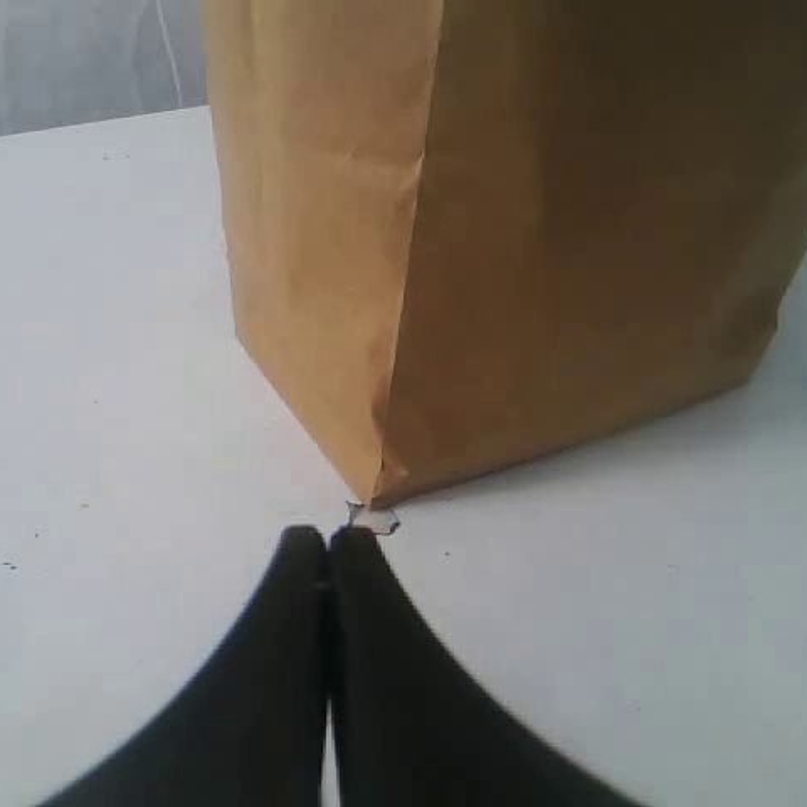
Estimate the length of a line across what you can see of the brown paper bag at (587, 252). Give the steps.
Actual size ≈ 22.8 cm
Opposite edges: (231, 252), (802, 252)
Apparent size = 802 - 231 = 571 px
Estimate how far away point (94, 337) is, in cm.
42.9
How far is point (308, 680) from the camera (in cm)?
7.9
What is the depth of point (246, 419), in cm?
36.6
